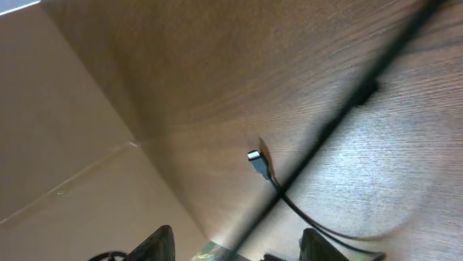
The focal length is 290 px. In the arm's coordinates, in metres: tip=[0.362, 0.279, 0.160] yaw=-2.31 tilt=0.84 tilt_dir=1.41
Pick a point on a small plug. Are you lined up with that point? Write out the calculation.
Small plug: pixel (255, 158)
Where the gripper would land if lowered vertically: (425, 45)
Offset right in the picture ≈ -0.125 m
Offset up in the picture ≈ -0.224 m
Picture right, in the arm's axes = (cos(yaw), sin(yaw)) = (cos(-2.31), sin(-2.31)) = (-0.674, -0.739)
Picture up, in the arm's axes = (-sin(yaw), cos(yaw)) = (0.739, -0.674)
Move = offset right * picture right + offset up * picture up = -0.125 * (-0.674, -0.739) + (-0.224) * (0.739, -0.674) = (-0.081, 0.243) m
New position = tip + move = (0.362, 0.279) + (-0.081, 0.243) = (0.281, 0.522) m
Distance to move = sqrt((-0.081)^2 + 0.243^2) = 0.256 m
Lined up (within 0.02 m)? 0.256 >= 0.02, so no
